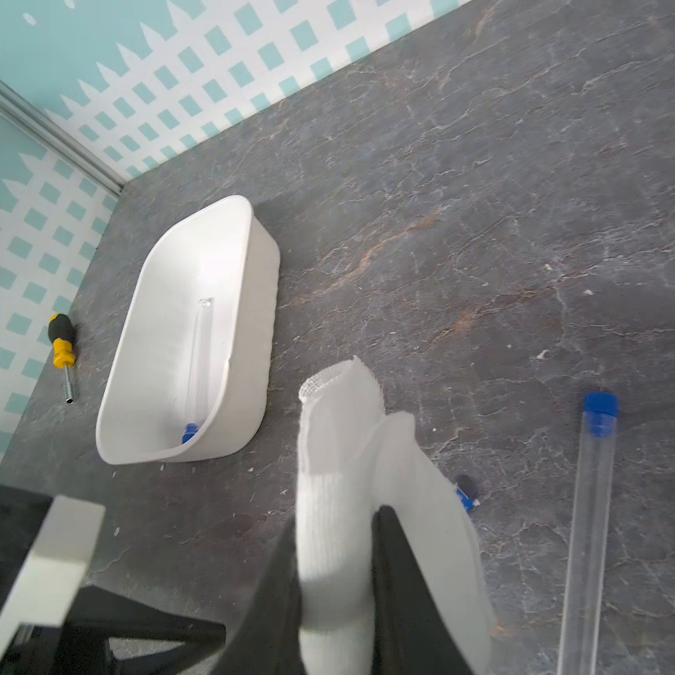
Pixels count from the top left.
Pushing the white wiping cloth seen at (350, 479) to the white tray seen at (215, 259) moves it, in depth from the camera, farther
In this picture, the white wiping cloth seen at (350, 479) is positioned, with respect to the white tray seen at (215, 259), to the right.
The vertical direction in the picture that takes the white tray seen at (215, 259) to the white wiping cloth seen at (350, 479) is down.
